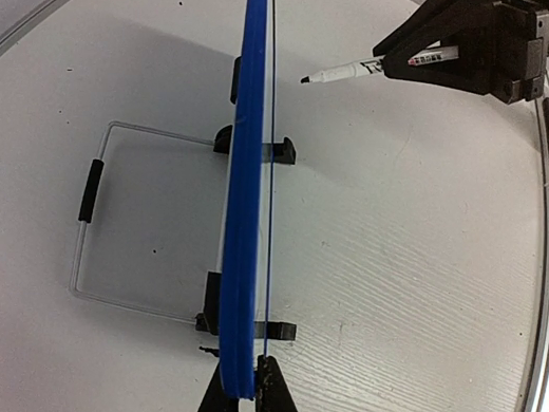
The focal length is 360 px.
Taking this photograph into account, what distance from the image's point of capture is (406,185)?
36.0 cm

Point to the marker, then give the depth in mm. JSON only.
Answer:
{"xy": [365, 69], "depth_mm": 201}

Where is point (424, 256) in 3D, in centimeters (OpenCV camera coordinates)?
(14.8, 5.0, 33.0)

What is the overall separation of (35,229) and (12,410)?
0.15 m

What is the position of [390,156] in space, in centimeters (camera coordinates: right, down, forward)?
(12.4, -5.1, 36.9)

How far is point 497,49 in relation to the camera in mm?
186

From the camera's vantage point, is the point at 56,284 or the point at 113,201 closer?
the point at 56,284

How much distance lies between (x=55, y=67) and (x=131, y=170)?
17.0cm

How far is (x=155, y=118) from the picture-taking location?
329mm

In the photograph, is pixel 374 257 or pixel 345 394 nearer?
pixel 345 394

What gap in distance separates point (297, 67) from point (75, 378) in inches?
15.06

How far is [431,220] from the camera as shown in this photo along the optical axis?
0.35 m

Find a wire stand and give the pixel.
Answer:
(91, 189)

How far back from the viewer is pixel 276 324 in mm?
265

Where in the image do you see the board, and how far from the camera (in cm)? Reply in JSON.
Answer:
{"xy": [244, 204], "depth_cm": 6.4}

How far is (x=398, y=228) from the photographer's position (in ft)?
1.10

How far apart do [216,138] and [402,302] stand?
0.23 m

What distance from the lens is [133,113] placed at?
32.6cm

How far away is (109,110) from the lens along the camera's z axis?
321 millimetres

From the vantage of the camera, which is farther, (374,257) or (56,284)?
(374,257)
